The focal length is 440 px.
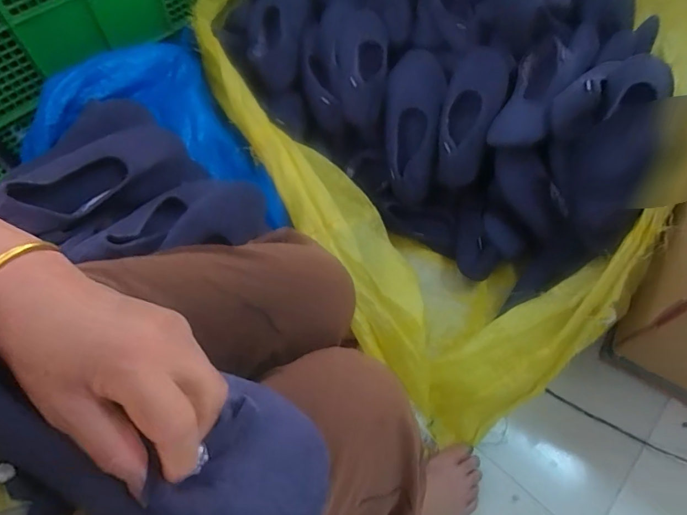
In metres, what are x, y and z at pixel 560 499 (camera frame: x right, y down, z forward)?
(0.335, 0.374, 0.677)

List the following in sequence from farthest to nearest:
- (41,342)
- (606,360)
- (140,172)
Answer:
(606,360) > (140,172) > (41,342)

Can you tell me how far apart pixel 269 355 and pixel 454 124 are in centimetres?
62.6

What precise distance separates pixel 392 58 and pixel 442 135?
23.9 cm

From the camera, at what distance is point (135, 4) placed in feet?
3.048

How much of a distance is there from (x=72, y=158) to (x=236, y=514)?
544mm

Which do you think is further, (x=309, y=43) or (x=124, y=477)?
(x=309, y=43)

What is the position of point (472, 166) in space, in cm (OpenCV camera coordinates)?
(23.7, -16.8, 80.6)

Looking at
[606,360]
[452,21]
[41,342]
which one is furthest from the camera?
[452,21]

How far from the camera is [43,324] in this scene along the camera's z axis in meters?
0.210

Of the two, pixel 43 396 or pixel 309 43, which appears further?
pixel 309 43

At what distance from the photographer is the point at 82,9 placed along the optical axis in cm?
84.0

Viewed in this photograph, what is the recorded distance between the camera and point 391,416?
29.6 cm

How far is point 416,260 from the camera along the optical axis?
0.865 metres

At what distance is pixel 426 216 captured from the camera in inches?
34.49

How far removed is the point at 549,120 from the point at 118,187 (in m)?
0.677

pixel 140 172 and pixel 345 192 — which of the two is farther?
pixel 345 192

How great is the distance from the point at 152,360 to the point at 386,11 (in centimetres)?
95.7

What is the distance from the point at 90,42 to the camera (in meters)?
0.876

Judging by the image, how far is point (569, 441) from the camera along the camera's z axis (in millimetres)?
722

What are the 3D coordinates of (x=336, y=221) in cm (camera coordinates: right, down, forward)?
(-1.0, -5.6, 69.1)

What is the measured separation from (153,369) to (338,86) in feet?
2.421

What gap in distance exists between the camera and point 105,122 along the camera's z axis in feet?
2.018
